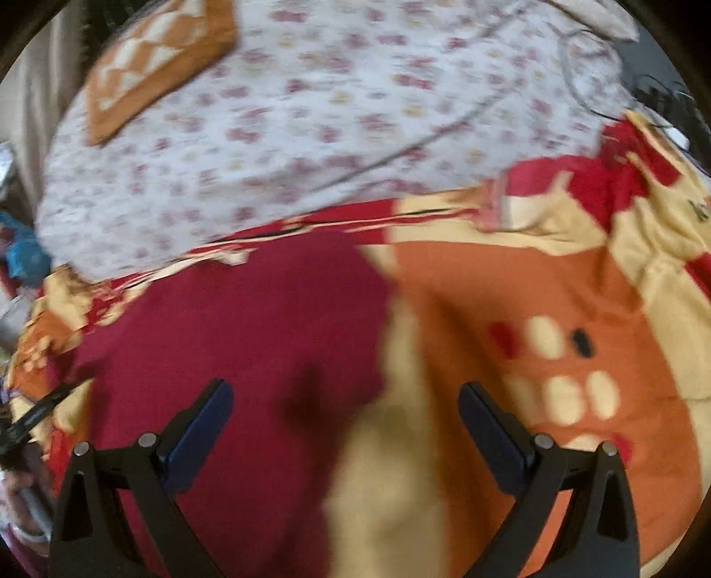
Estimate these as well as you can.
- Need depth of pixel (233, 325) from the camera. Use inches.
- 9.8 inches
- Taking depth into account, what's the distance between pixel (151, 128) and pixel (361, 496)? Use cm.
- 59.3 centimeters
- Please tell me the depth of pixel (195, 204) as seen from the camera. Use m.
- 0.365 meters
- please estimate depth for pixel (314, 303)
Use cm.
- 23.5 centimeters
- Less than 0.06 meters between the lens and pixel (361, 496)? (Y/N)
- N
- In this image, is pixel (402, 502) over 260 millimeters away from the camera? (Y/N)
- N
